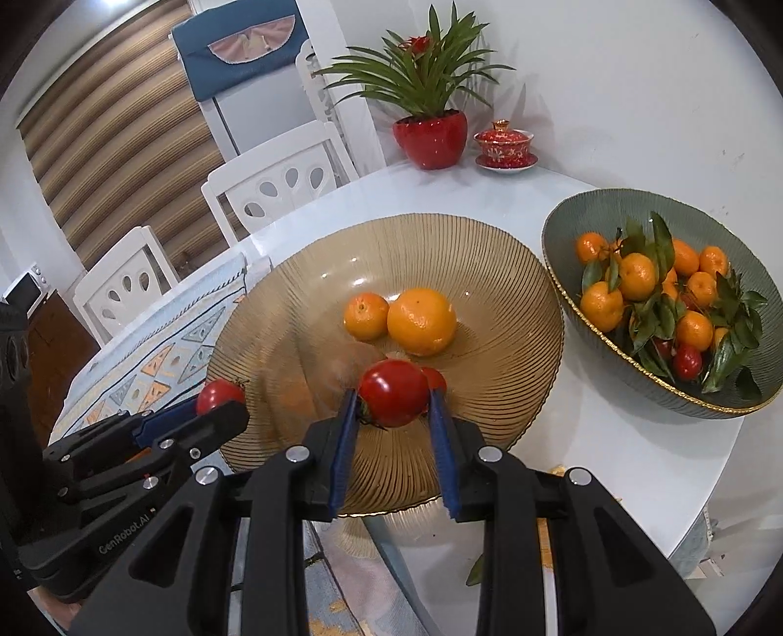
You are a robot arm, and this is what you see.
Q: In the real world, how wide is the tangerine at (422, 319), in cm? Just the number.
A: 5.4
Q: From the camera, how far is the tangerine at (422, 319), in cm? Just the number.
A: 22.7
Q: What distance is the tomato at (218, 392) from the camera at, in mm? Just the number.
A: 134
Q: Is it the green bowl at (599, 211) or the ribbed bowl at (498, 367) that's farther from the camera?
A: green bowl
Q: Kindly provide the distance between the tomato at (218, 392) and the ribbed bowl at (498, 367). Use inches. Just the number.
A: 7.2
